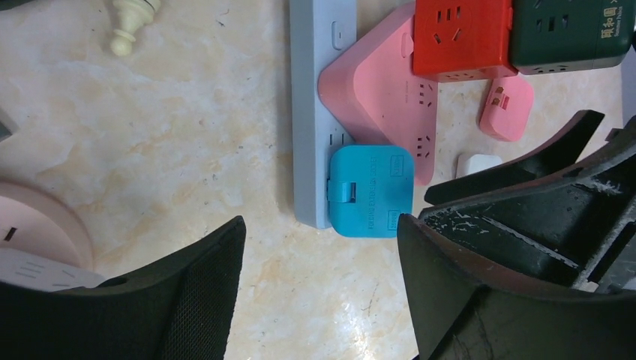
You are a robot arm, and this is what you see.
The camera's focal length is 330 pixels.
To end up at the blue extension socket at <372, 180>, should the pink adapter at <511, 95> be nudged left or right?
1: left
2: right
1: left
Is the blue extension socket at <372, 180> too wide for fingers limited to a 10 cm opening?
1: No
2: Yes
1: No
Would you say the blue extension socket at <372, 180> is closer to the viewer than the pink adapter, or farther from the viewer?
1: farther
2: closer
2: closer
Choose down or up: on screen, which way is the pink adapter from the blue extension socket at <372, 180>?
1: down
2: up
2: up
